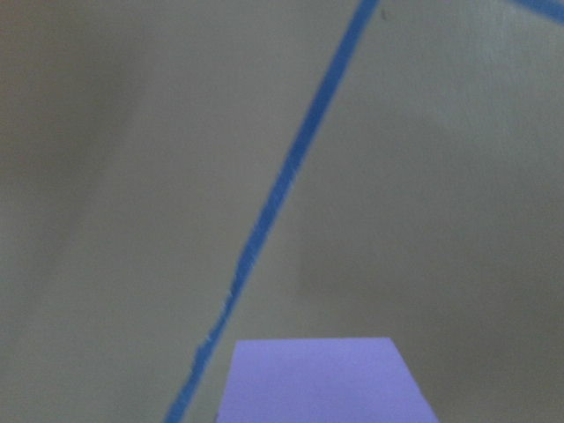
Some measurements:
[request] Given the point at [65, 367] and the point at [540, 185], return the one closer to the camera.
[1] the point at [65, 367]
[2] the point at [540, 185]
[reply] 2
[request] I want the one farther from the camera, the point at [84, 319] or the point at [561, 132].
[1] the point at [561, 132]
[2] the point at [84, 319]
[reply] 2
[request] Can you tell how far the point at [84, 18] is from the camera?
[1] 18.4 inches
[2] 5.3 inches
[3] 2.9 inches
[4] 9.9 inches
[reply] 4
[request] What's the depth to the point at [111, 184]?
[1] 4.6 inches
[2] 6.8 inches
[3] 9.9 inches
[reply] 3
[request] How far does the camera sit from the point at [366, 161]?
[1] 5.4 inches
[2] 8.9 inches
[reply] 2
